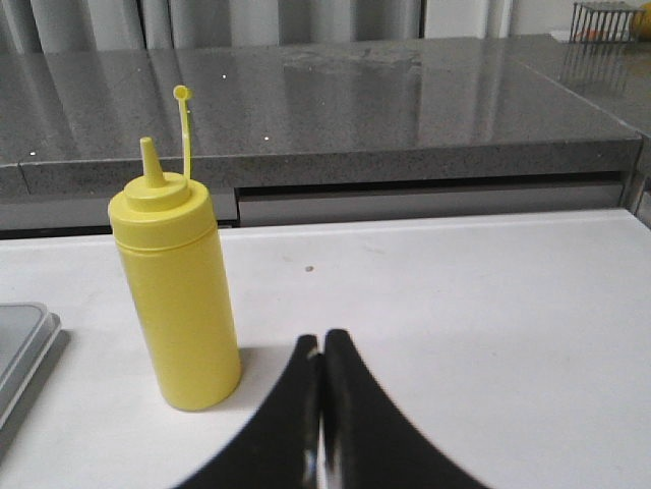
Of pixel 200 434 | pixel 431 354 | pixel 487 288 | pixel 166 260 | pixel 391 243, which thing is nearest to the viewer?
pixel 166 260

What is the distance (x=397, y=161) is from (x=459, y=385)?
0.858 ft

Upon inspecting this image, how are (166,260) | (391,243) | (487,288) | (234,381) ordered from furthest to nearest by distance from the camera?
(391,243) → (487,288) → (234,381) → (166,260)

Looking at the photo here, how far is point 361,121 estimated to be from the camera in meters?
0.635

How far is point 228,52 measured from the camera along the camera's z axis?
1014 millimetres

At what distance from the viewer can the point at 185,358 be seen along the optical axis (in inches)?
13.59

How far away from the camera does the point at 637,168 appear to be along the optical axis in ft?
1.864

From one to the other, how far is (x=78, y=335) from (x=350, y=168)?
0.317 m

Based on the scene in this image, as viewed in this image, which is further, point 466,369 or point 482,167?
point 482,167

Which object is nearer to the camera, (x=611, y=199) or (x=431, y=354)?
(x=431, y=354)

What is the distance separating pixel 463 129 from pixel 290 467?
57.9 cm

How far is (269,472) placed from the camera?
6.3 centimetres

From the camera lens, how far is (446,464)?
0.217ft

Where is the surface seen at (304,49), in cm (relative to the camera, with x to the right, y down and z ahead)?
(-3.6, -36.9, 101.4)

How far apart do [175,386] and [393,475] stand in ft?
1.081

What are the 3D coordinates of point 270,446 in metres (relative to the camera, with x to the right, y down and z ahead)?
(-0.007, 0.029, 0.070)

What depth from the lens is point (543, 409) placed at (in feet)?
1.200

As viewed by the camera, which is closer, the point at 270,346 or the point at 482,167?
the point at 270,346

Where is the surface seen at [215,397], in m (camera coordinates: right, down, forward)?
(-0.080, 0.122, 0.373)

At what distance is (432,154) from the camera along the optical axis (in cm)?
55.5

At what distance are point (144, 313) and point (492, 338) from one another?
282mm

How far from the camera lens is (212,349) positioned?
352 mm

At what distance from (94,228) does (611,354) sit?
56.1 centimetres
